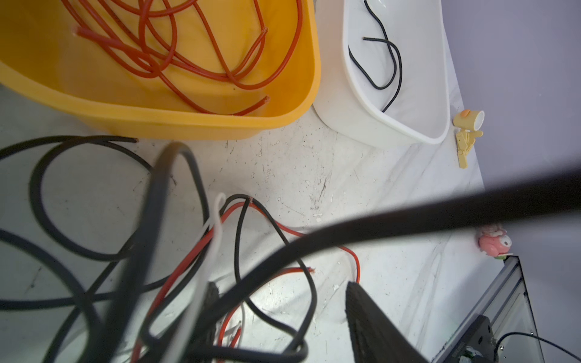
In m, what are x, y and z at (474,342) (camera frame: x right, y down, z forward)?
(0.279, 0.225, 0.300)

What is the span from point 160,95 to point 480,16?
0.63 meters

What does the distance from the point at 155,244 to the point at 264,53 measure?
0.563 feet

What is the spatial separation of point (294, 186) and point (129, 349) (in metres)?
0.15

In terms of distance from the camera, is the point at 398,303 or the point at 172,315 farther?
the point at 398,303

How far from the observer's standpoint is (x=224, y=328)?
5.82 inches

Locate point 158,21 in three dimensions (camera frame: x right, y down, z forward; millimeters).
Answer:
(-95, -109, 152)

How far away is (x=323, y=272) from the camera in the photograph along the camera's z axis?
7.82 inches

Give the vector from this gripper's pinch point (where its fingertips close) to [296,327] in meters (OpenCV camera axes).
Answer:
(0.011, 0.070, 0.083)

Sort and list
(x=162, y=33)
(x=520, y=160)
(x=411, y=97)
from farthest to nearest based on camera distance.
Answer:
(x=520, y=160), (x=411, y=97), (x=162, y=33)

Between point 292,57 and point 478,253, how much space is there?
45.0 centimetres

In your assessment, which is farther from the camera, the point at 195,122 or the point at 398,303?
the point at 398,303

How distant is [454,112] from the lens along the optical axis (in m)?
0.40

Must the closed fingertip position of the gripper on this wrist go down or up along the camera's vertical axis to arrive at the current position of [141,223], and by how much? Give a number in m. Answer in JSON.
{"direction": "up", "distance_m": 0.024}

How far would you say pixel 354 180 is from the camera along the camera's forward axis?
236 millimetres

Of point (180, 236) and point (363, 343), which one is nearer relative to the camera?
point (363, 343)

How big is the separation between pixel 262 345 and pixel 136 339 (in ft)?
0.29

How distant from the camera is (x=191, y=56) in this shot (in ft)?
0.53

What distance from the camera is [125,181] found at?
0.438ft

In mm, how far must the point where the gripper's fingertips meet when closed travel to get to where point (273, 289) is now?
86

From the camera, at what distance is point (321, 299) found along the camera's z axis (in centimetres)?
19.3

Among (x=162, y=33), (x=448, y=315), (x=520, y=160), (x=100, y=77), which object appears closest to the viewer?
(x=100, y=77)

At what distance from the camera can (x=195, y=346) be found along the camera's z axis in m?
0.06

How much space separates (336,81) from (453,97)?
378 mm

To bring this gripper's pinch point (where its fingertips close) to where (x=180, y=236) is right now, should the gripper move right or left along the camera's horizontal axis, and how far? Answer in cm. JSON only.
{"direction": "left", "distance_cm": 7.3}

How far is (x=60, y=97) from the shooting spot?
0.07m

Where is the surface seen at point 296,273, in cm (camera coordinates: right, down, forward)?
(1.0, 8.0, 18.4)
